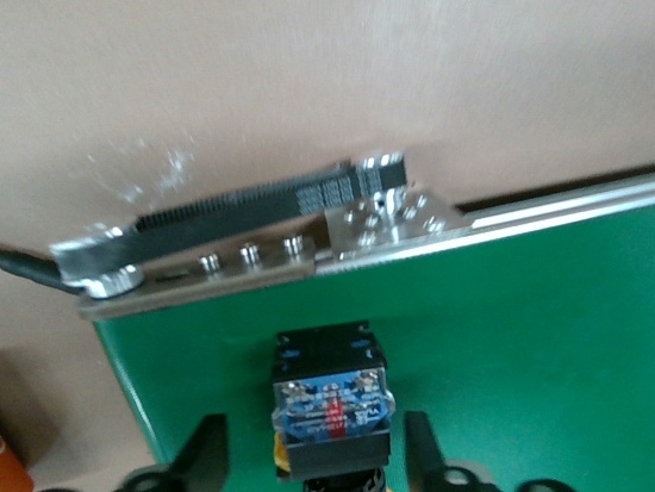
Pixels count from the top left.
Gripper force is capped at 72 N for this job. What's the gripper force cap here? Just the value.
72 N

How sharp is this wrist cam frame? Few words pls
Soft, slightly blurry

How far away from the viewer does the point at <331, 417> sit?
It's 0.126 metres away.

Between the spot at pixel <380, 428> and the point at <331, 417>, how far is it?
Roughly 0.014 metres in a straight line.

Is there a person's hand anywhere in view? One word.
No

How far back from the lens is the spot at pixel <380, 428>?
Roughly 0.128 metres.

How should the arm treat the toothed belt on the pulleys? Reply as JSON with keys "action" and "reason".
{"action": "keep the fingers clear of it", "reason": "it could pinch or snag if the pulleys turn"}

